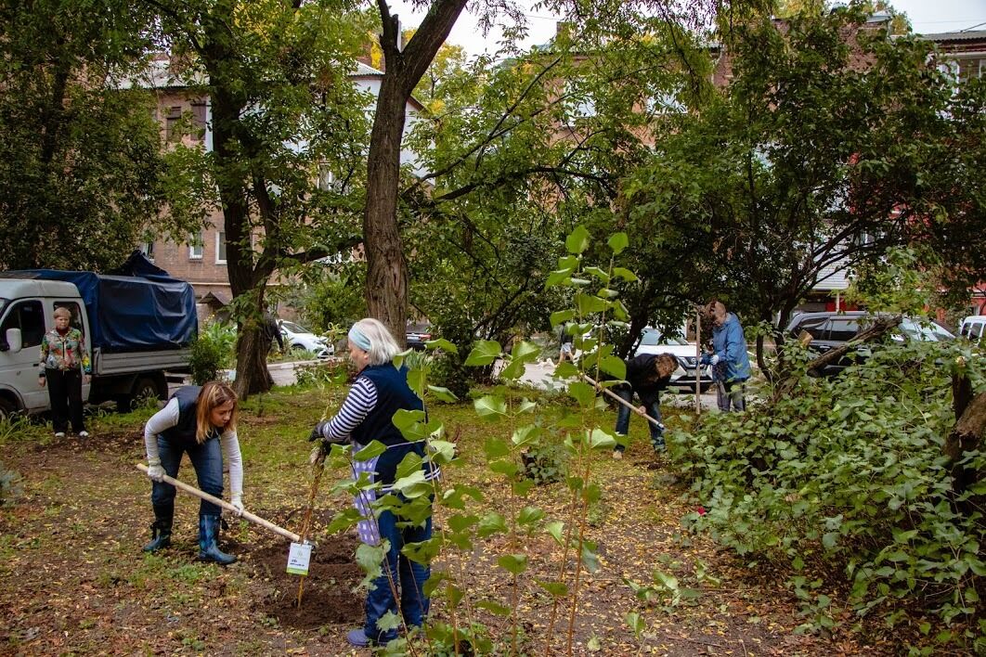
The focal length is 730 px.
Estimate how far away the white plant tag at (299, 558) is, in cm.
406.2
